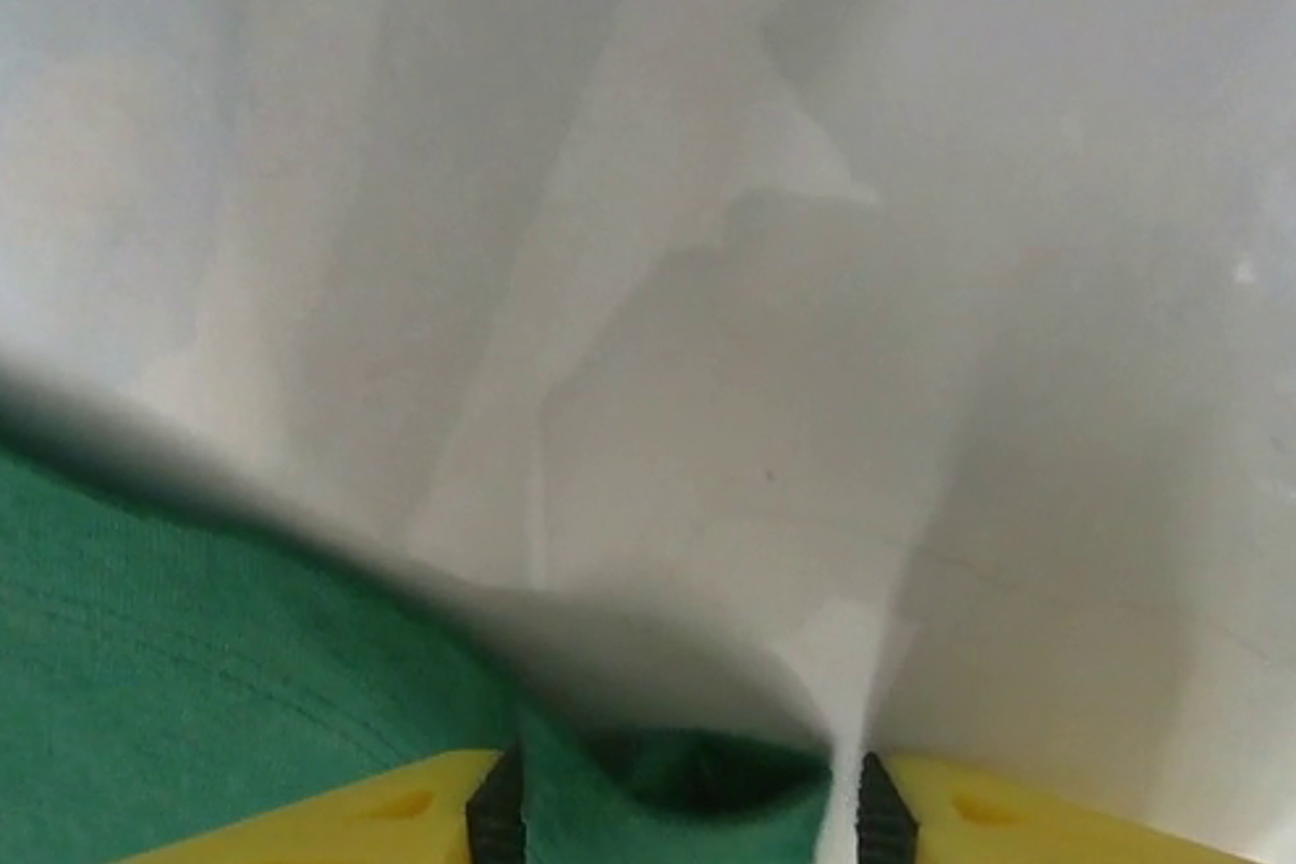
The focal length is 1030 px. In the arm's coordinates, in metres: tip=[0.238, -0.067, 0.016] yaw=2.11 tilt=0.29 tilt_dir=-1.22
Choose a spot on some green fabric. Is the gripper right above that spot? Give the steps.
Green fabric: at (92, 676)
Spot straight below the gripper: (700, 785)
Offset right in the picture ≈ -0.069 m
Offset up in the picture ≈ -0.001 m
Picture right, in the arm's axes = (cos(yaw), sin(yaw)) = (cos(2.11), sin(2.11)) = (-0.513, 0.858)
Picture up, in the arm's axes = (-sin(yaw), cos(yaw)) = (-0.858, -0.513)
Move = offset right × picture right + offset up × picture up = -0.069 × (-0.513, 0.858) + (-0.001) × (-0.858, -0.513) = (0.036, -0.059) m
Goal = tip + move = (0.238, -0.067) + (0.036, -0.059) = (0.274, -0.126) m
Length of the move = √(0.036² + (-0.059)²) = 0.069 m
Lined up (within 0.02 m)? 0.069 ≥ 0.02, so no
